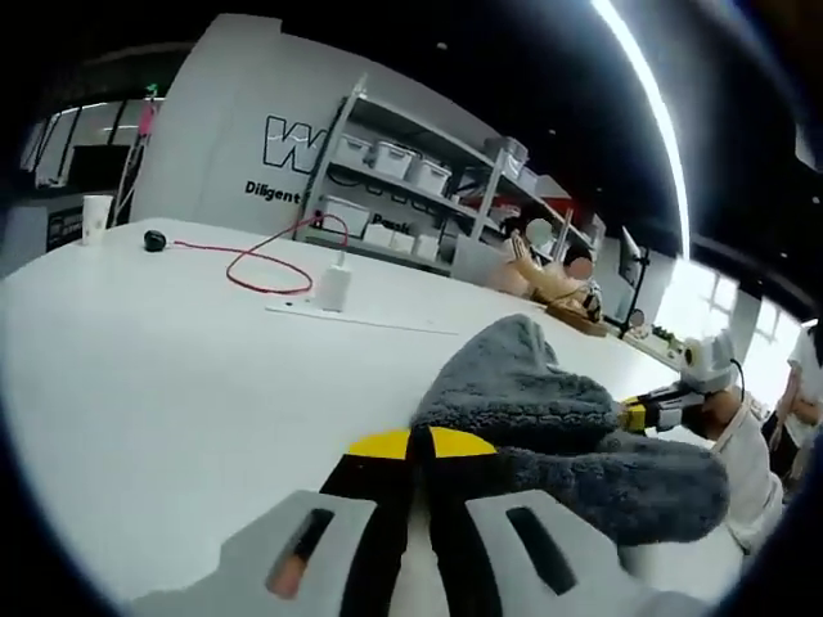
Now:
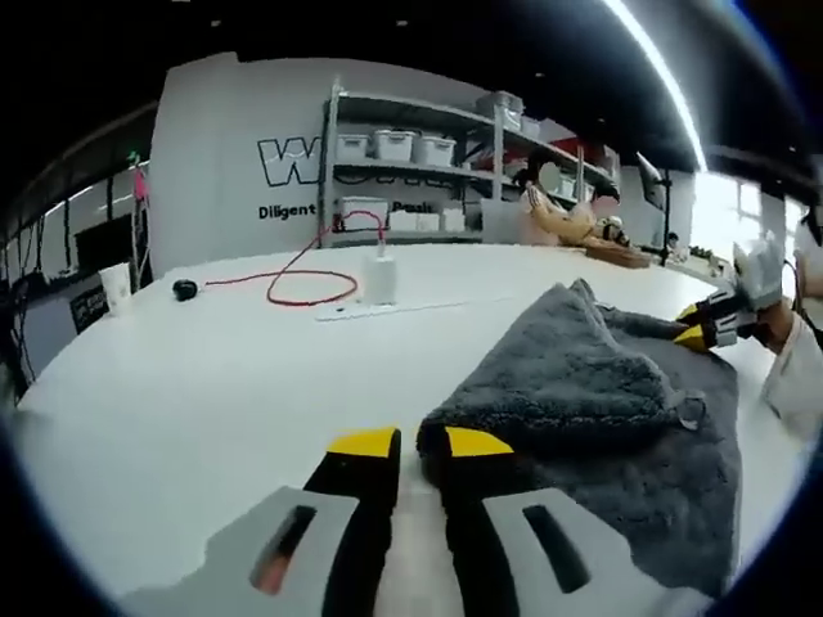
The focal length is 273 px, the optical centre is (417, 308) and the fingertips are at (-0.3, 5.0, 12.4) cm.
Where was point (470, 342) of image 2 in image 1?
[406, 364]
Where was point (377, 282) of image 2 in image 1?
[330, 287]
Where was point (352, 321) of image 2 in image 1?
[298, 318]
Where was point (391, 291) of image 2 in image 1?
[342, 299]
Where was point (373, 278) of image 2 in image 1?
[328, 282]
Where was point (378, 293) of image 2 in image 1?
[329, 298]
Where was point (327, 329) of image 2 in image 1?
[273, 319]
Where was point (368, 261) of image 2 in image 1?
[328, 265]
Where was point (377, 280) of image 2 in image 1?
[331, 286]
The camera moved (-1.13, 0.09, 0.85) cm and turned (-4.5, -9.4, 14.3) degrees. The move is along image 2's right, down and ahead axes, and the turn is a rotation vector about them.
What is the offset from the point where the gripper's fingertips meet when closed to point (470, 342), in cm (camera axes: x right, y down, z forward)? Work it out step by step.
Match in image 1: (406, 364)
Lens distortion: too large to triangulate
Depth by eye ≈ 25.5 cm
Right of the camera = (x − centre x) × depth ÷ focal length = (470 − 417) × 25.5 ÷ 273 = 5.0 cm
Down from the camera = (y − centre y) × depth ÷ focal length = (342 − 308) × 25.5 ÷ 273 = 3.2 cm
Offset = (right, down, depth) − fingertips = (5.0, 3.2, 25.5) − (-0.3, 5.0, 12.4) = (5.3, -1.8, 13.1) cm
Between the fingers? no
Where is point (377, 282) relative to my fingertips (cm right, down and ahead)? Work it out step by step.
Match in image 1: (330, 287)
Lens distortion: small
With the camera's turn undone = (330, 287) rotated by (4.5, 9.4, -14.3) degrees = (372, 283)
Shift in x = 372 − 377 = -5 px, too small to triangulate
Depth by eye ≈ 33.6 cm
Right of the camera = (x − centre x) × depth ÷ focal length = (377 − 417) × 33.6 ÷ 273 = -4.9 cm
Down from the camera = (y − centre y) × depth ÷ focal length = (282 − 308) × 33.6 ÷ 273 = -3.2 cm
Offset = (right, down, depth) − fingertips = (-4.9, -3.2, 33.6) − (-0.3, 5.0, 12.4) = (-4.6, -8.2, 21.2) cm
Between the fingers? no
